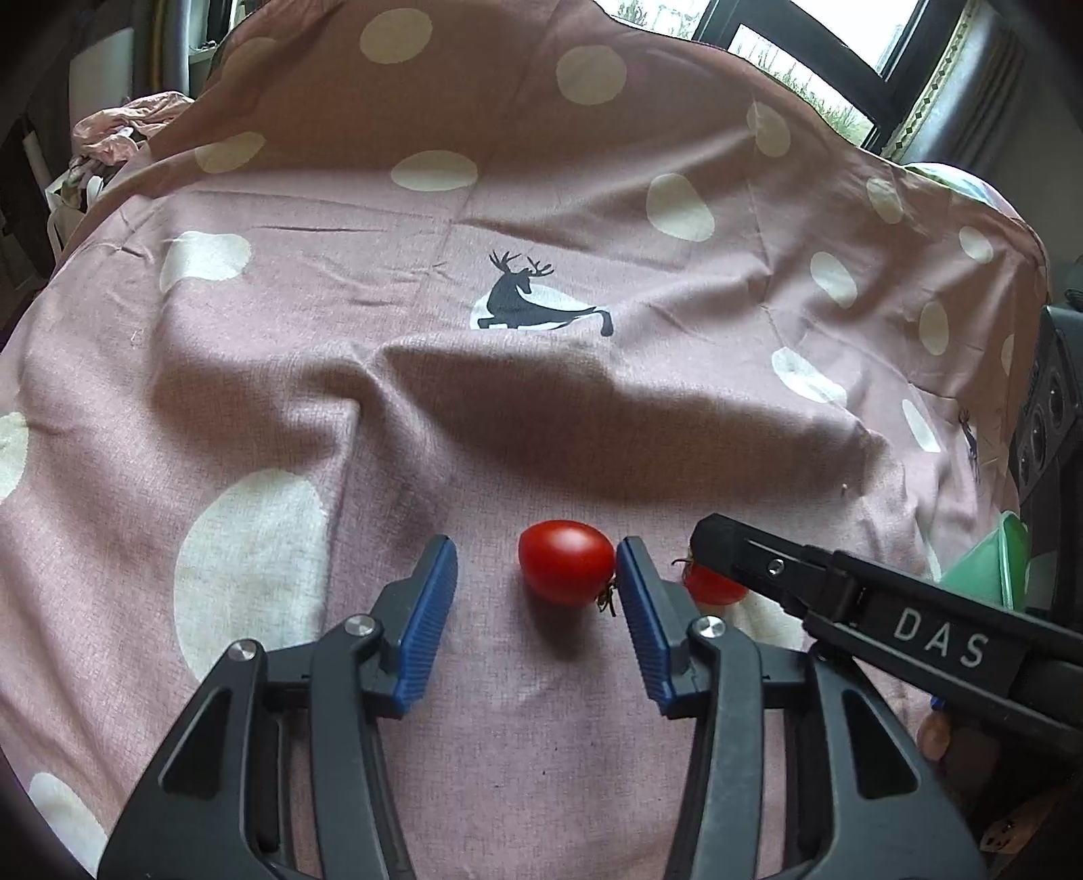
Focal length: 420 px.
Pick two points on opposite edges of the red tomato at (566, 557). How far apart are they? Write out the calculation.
Real size ≈ 2.6 cm
Edge pixels: (566, 520), (566, 605)
Size in pixels = 605 − 520 = 85 px
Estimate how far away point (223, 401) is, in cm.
10.6
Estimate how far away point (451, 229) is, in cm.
22.4
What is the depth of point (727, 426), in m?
0.161
